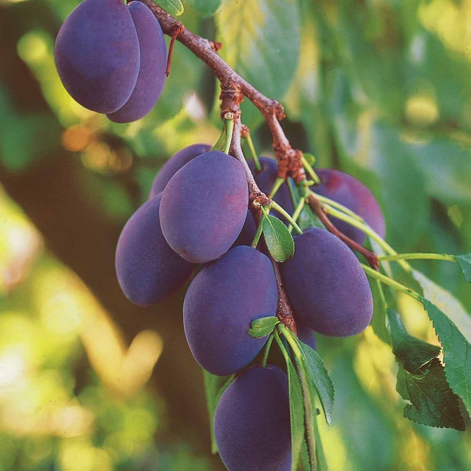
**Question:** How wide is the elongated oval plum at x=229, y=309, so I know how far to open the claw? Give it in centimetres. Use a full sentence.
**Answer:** The width across the elongated oval plum at x=229, y=309 works out to 3.4 cm.

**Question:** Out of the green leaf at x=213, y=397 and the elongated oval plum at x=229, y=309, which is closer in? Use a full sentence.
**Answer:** Between the green leaf at x=213, y=397 and the elongated oval plum at x=229, y=309, the one closer to the camera is the elongated oval plum.

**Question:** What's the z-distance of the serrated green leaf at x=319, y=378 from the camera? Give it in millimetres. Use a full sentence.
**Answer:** From the viewpoint of this photo, the serrated green leaf at x=319, y=378 is 283 mm away.

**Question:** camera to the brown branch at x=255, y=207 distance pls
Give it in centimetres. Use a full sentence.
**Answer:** The brown branch at x=255, y=207 lies at roughly 30.5 cm from the camera.

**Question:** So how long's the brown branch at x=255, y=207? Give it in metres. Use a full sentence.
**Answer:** The overall length of the brown branch at x=255, y=207 works out to 0.103 m.

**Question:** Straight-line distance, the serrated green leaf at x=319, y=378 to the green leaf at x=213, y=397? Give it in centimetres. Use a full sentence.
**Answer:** The straight-line distance between the serrated green leaf at x=319, y=378 and the green leaf at x=213, y=397 is 8.1 cm.

